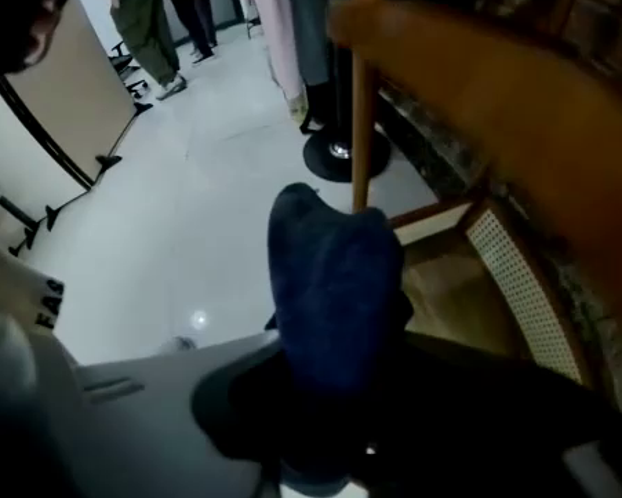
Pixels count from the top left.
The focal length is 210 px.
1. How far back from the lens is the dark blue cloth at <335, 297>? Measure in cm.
7.8
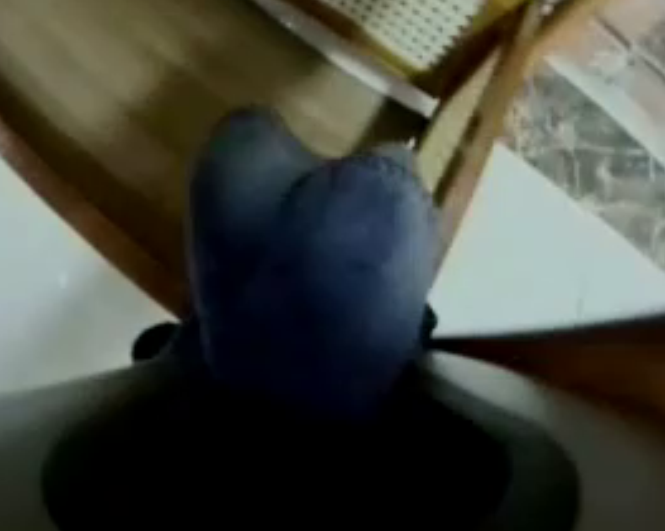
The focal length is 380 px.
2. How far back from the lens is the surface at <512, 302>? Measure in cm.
44.6
